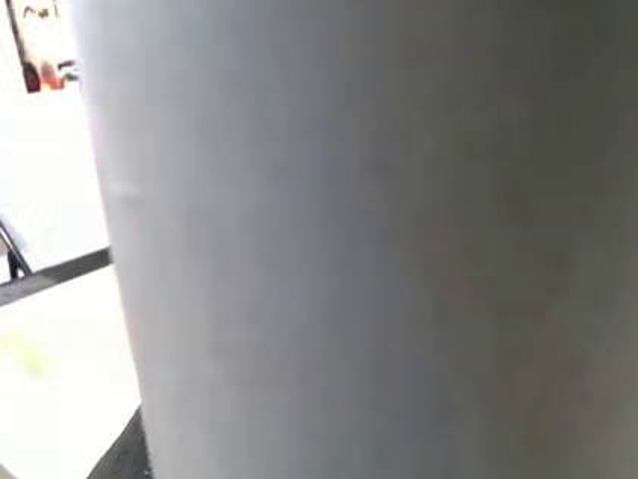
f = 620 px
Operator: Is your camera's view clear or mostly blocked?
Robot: Mostly blocked.
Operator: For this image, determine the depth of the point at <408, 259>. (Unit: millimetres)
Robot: ~44 millimeters
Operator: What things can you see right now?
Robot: I can see a large blurry grey surface, bright white areas, a dark strip, and some small red and dark items at the top left.
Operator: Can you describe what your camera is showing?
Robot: A blurry, smooth grey surface very close to my camera blocks most of the view, with a bright white area and a dark strip visible along the left side.
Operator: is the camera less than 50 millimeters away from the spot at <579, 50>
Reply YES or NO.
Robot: YES
